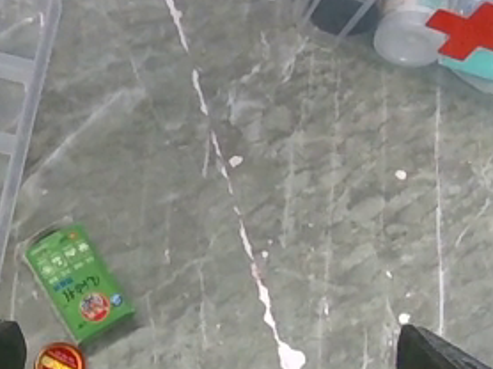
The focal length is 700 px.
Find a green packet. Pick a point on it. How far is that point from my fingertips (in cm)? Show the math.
Where the fingertips would meet: at (241, 342), depth: about 14.9 cm
Green packet: at (82, 286), depth: about 35.9 cm
Forward = object depth - fingertip depth = 35.9 - 14.9 = 21.0 cm
Right of the fingertips: about -8.0 cm
Down from the fingertips: about -0.2 cm
Straight-line distance = sqrt(forward^2 + right^2 + down^2) = sqrt(21.0^2 + (-8.0)^2 + (-0.2)^2) = 22.5 cm
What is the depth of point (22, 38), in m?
0.405
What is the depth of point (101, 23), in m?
0.422
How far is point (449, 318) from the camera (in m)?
0.438
